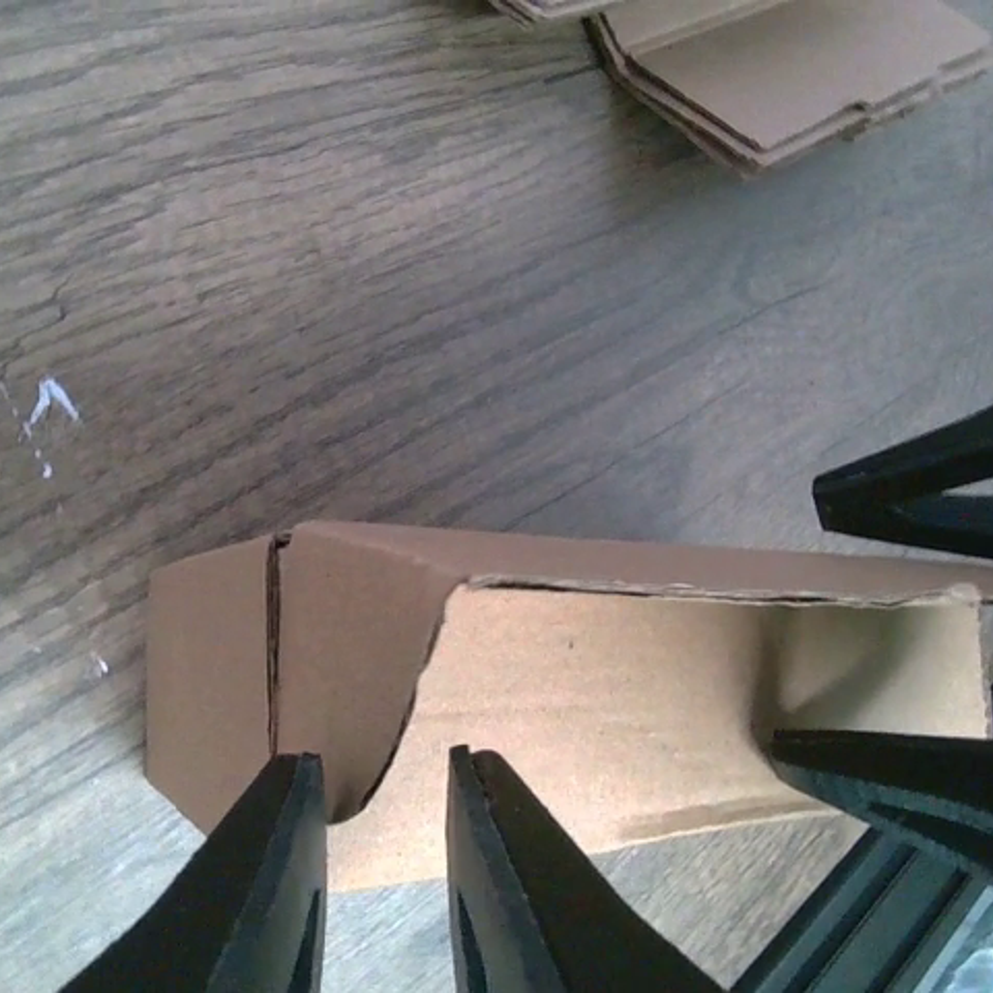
From the wrist camera, does the box at column 629, row 671 show up left or right of the gripper? right
How far in front of the tool tip does the box at column 629, row 671 sit along the approach axis, ignoring sideways offset? 3.3 centimeters
